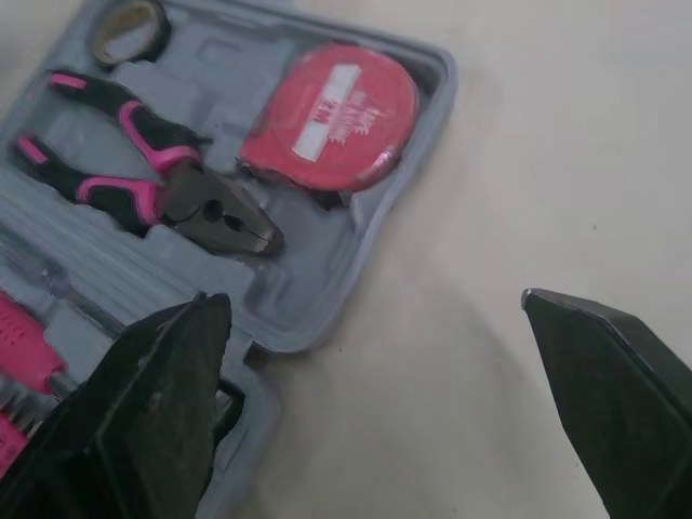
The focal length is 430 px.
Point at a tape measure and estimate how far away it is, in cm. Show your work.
Position in the image: (332, 130)
Edge pixels: (300, 185), (380, 54)
Apparent size = √((380 - 300)² + (185 - 54)²) = 153 px
Physical size ≈ 5.6 cm
Depth = focal length × physical size / apparent size = 430 × 5.6 / 153 = 15.7 cm
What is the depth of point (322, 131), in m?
0.153
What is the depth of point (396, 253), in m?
0.147
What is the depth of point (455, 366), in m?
0.131
